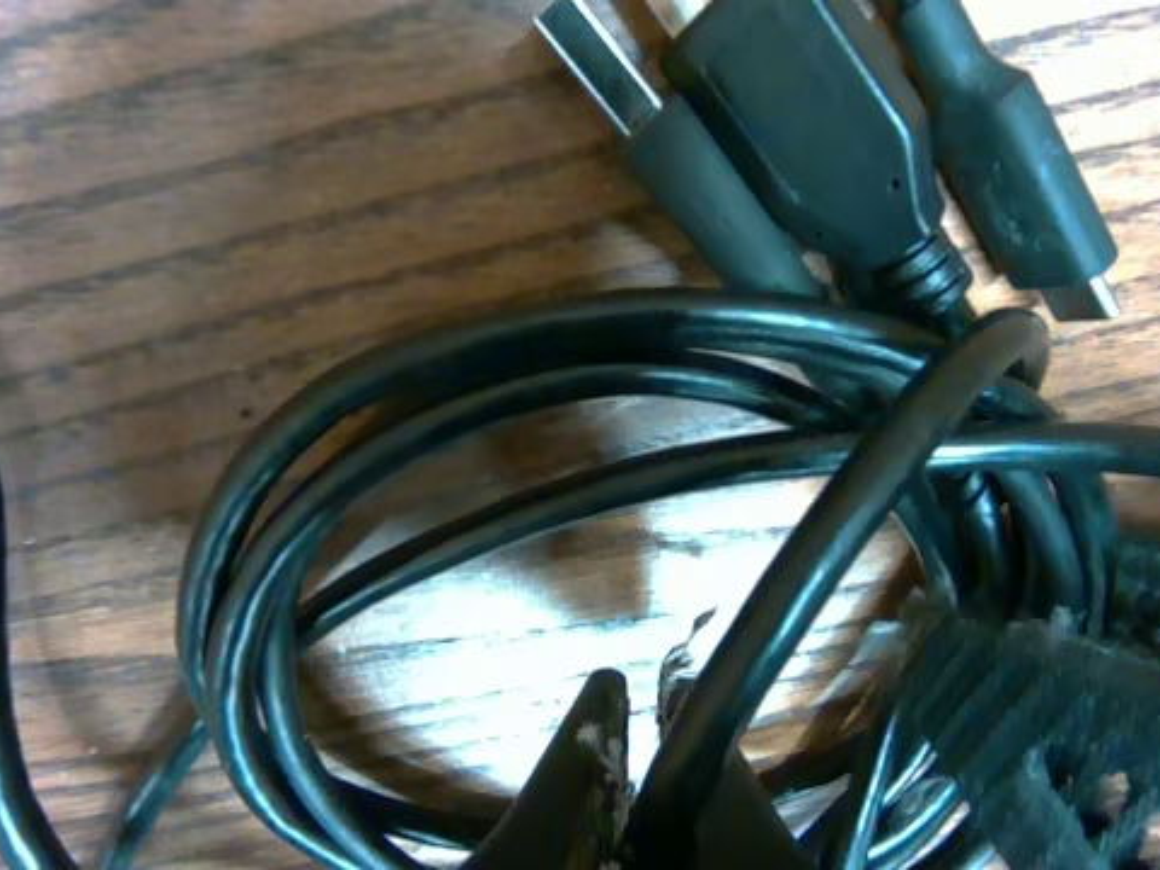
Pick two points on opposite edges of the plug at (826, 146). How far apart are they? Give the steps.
Physical size ≈ 1.7 cm
Endpoints: (760, 197), (910, 83)
Size in the image = √((910 − 760)² + (197 − 83)²) = 188 px
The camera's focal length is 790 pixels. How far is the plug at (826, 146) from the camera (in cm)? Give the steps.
Depth = focal length × physical size ÷ size in the image = 790 × 1.7 ÷ 188 = 7.1 cm
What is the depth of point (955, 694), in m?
0.088
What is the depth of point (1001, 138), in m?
0.079
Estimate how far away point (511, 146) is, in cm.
8.1
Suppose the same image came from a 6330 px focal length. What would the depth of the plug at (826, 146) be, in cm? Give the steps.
Depth = focal length × physical size ÷ size in the image = 6330 × 1.7 ÷ 188 = 57.2 cm
